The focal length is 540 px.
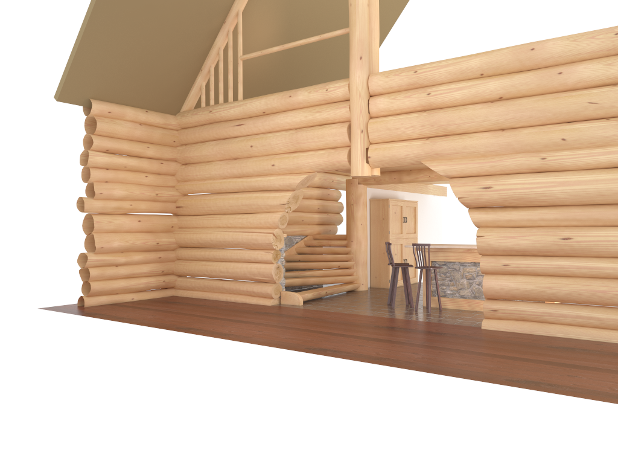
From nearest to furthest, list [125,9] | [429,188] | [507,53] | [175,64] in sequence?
[507,53] < [125,9] < [175,64] < [429,188]

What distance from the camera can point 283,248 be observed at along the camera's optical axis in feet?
38.3

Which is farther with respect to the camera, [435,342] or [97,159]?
[97,159]

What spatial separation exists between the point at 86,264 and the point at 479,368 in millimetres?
8403

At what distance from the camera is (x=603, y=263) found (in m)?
7.66

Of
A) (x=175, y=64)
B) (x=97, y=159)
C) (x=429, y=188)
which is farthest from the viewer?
(x=429, y=188)

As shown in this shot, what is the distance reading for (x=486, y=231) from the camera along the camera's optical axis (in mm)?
8645

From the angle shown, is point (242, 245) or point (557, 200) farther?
point (242, 245)

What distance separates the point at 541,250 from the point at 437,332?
2.00 m

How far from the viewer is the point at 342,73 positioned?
16272 mm

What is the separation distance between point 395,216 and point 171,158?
6.11m

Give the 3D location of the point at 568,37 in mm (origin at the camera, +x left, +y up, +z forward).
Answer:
(-3856, 2886, 7961)

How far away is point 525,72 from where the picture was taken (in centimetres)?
838

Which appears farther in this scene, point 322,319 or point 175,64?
point 175,64

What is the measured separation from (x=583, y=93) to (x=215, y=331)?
21.6ft

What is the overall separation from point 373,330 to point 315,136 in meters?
4.12

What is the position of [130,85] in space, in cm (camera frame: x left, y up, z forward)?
(391, 320, 1170)

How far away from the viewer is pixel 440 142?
9069mm

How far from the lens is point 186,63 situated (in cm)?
1228

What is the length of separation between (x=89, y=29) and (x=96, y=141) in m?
2.21

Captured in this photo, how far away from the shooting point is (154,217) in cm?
1269

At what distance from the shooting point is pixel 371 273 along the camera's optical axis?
14.6m

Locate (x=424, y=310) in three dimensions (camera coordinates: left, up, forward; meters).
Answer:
(-2.26, -1.54, 10.47)
